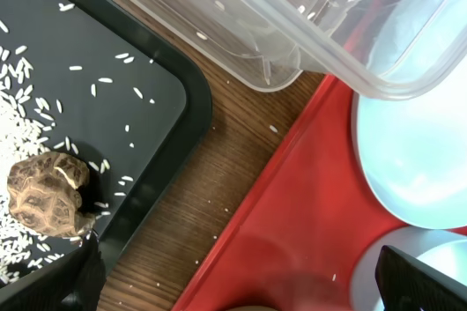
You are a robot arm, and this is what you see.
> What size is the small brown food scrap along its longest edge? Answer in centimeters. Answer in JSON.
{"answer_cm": 4.4}
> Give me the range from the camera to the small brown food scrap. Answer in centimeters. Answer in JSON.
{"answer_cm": 14.0}
